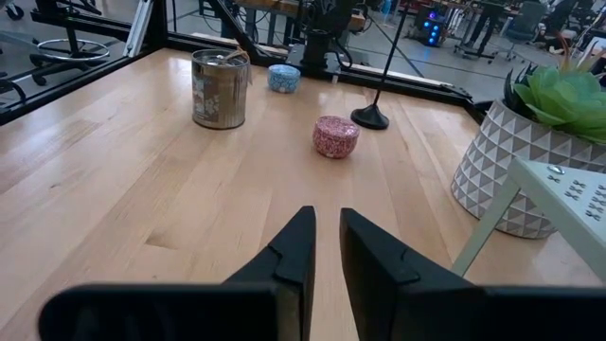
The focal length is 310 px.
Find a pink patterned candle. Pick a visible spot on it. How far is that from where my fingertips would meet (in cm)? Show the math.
Where the fingertips would meet: at (331, 220), depth ≈ 10.9 cm
Pink patterned candle: at (335, 129), depth ≈ 41.5 cm
Ahead = object depth - fingertip depth = 41.5 - 10.9 = 30.6 cm
Right of the fingertips ≈ 3.6 cm
Down from the fingertips ≈ -7.1 cm
Distance = sqrt(ahead^2 + right^2 + down^2) = sqrt(30.6^2 + 3.6^2 + (-7.1)^2) = 31.6 cm
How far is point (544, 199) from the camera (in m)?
0.176
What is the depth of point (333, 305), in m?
0.244
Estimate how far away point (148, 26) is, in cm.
66.3
